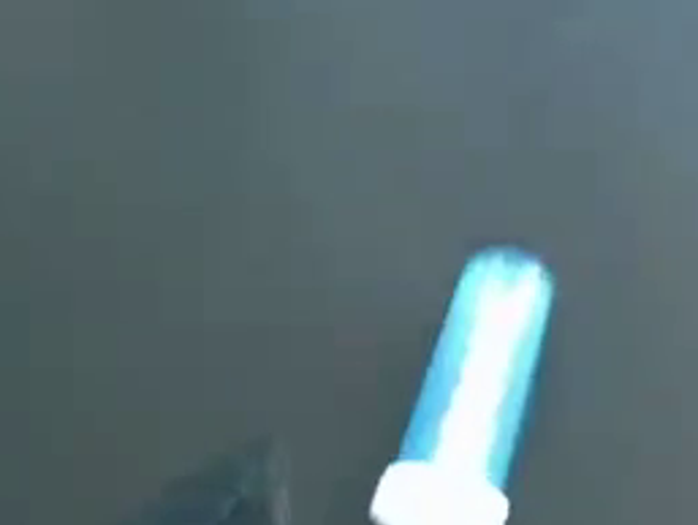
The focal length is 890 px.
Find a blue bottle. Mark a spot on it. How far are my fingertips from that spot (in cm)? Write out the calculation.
Where the fingertips would meet: pixel (547, 484), depth ≈ 10.9 cm
Blue bottle: pixel (471, 401), depth ≈ 19.1 cm
Ahead = object depth − fingertip depth = 19.1 − 10.9 = 8.2 cm
Right of the fingertips ≈ -0.9 cm
Down from the fingertips ≈ -0.4 cm
Straight-line distance = √(ahead² + right² + down²) = √(8.2² + (-0.9)² + (-0.4)²) = 8.3 cm
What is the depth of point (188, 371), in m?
0.218
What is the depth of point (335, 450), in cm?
20.7
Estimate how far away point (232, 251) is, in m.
0.234
